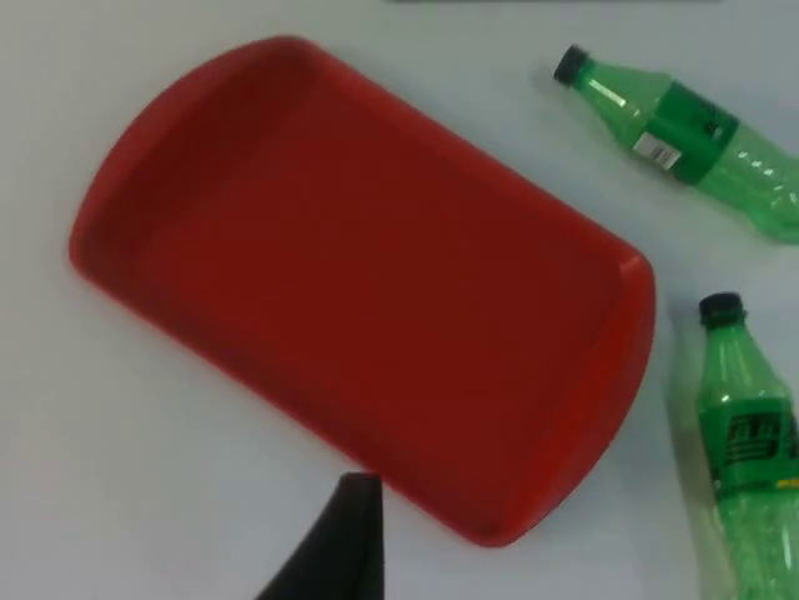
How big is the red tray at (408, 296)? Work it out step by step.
Real span: about 38.3 cm
Opposite edges: (142, 114), (613, 436)
Span in the image = sqrt((613 - 142)^2 + (436 - 114)^2) = 571 px
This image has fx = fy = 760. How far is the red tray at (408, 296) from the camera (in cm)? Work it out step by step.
Distance = focal length * real span / span in the image = 760 * 38.3 / 571 = 51.0 cm
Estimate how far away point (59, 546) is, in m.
0.432
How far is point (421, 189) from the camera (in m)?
0.577
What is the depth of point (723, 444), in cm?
50.0
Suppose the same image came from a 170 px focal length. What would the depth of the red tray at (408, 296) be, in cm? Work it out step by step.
Distance = focal length * real span / span in the image = 170 * 38.3 / 571 = 11.4 cm
